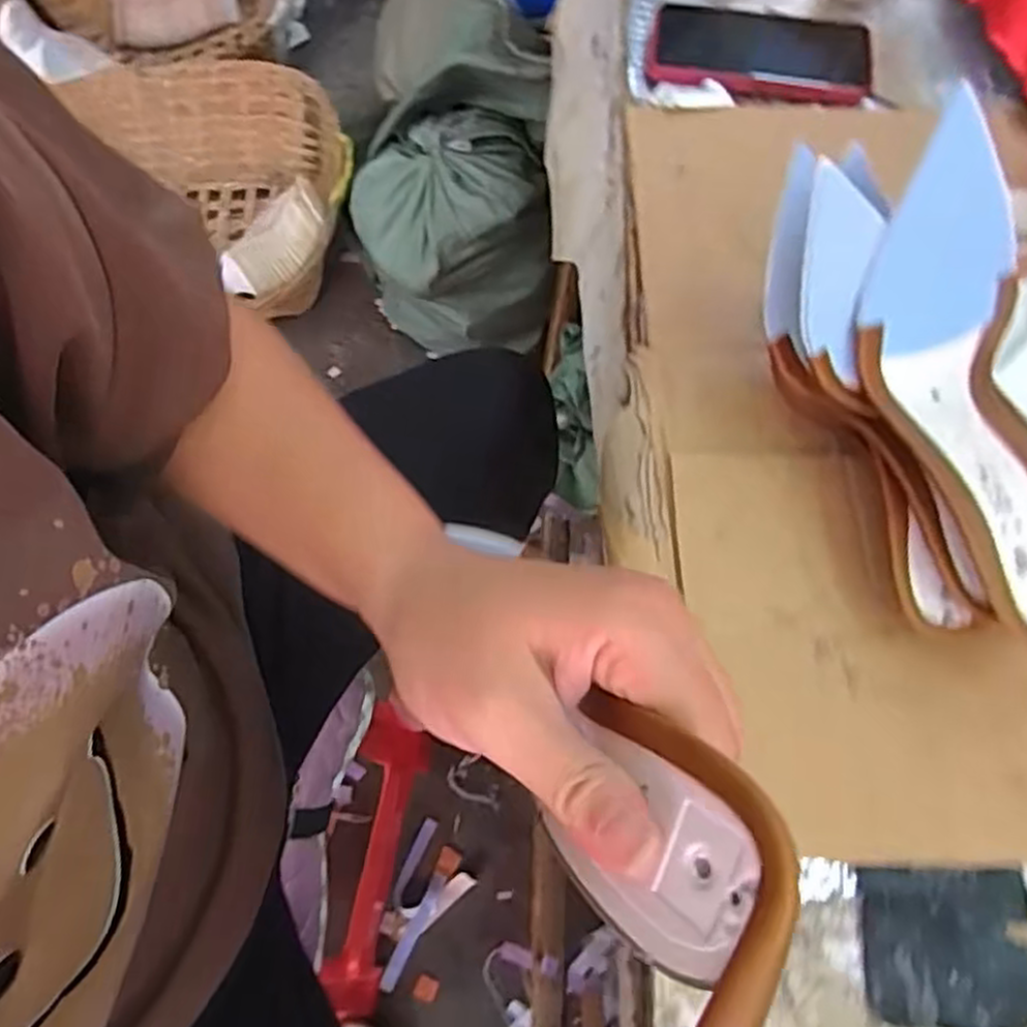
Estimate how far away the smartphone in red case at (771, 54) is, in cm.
56.8
